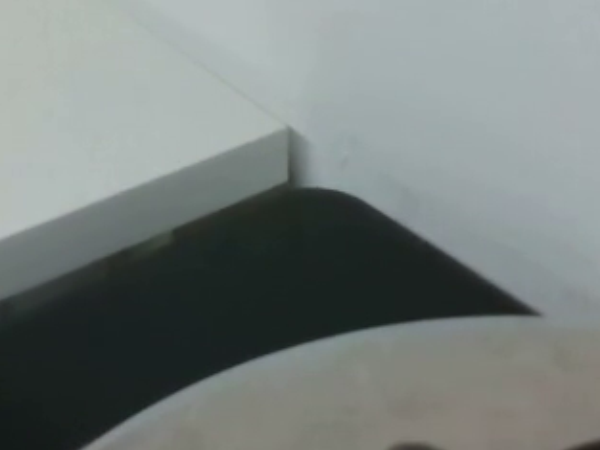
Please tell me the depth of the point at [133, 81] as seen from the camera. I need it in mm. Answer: 544 mm.
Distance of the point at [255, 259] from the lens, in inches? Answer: 17.2 in.
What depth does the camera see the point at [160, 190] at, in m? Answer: 0.483 m.
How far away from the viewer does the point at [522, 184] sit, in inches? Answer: 16.4 in.
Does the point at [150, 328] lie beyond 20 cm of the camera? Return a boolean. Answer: True
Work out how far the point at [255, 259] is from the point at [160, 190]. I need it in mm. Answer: 69 mm.
